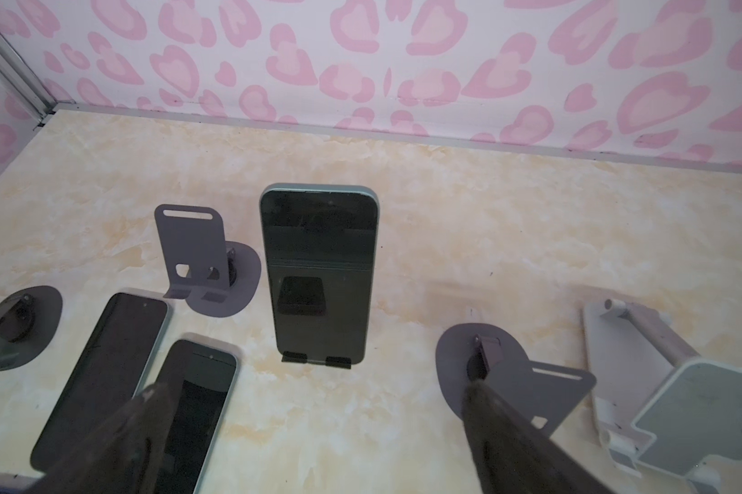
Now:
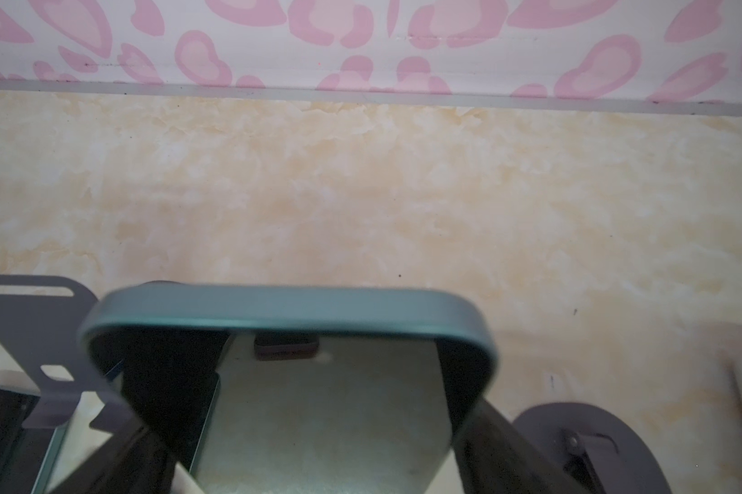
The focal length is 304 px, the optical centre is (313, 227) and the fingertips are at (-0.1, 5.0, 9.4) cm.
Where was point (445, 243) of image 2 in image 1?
[413, 229]
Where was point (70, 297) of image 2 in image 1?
[210, 219]
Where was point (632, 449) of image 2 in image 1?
[512, 347]
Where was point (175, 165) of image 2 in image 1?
[237, 171]
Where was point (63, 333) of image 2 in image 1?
[197, 243]
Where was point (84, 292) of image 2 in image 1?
[218, 217]
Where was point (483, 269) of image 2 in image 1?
[435, 246]
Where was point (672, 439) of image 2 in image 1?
[539, 346]
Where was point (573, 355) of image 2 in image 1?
[486, 298]
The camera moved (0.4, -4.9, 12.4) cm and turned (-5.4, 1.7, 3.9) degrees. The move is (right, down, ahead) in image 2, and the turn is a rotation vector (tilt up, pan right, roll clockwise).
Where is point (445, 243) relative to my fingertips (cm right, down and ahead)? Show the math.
Same point in image 1: (413, 229)
Lens distortion: small
Corrected for the turn = (413, 229) rotated by (5.4, -1.7, -3.9) degrees = (402, 194)
Parallax in y = 194 - 243 = -49 px
Pixels from centre = 194 - 227 = -33 px
Depth = (focal length * move down - pixels from centre * move ahead) / parallax = (304 * (-4.9) - (-33) * 12.4) / (-49) = (-1489.6 - (-409.2)) / (-49) = -1080.4 / (-49) = 22.0 cm
Right of the camera = (x - centre x) * depth / focal length = (445 - 313) * 22.0 / 304 = 9.6 cm
Down from the camera = (y - centre y) * depth / focal length = (243 - 227) * 22.0 / 304 = 1.2 cm
From the fingertips = (right, down, depth) - fingertips = (9.6, 1.2, 22.0) - (-0.1, 5.0, 9.4) = (9.7, -3.8, 12.6) cm
Between the fingers? no
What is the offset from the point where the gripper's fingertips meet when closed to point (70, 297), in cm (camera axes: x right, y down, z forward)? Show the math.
Same point in image 1: (210, 219)
Lens distortion: small
Corrected for the turn = (210, 219) rotated by (5.4, -1.7, -3.9) degrees = (198, 197)
Parallax in x = 198 - 70 = 128 px
Pixels from centre = 198 - 313 = -115 px
Depth = (focal length * move right - pixels from centre * move ahead) / parallax = (304 * 0.4 - (-115) * 12.4) / 128 = (121.6 - (-1426)) / 128 = 1547.6 / 128 = 12.1 cm
Right of the camera ~ -9.7 cm
Down from the camera ~ 2.6 cm
From the fingertips = (right, down, depth) - fingertips = (-9.7, 2.6, 12.1) - (-0.1, 5.0, 9.4) = (-9.6, -2.4, 2.7) cm
Between the fingers? no
